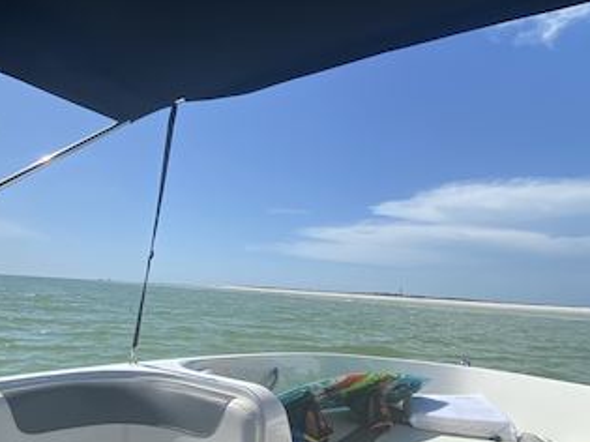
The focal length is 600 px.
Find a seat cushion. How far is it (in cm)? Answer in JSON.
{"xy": [459, 416], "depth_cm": 252.1}
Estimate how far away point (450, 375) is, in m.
3.247
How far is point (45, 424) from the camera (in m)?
1.818
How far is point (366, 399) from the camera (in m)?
2.667
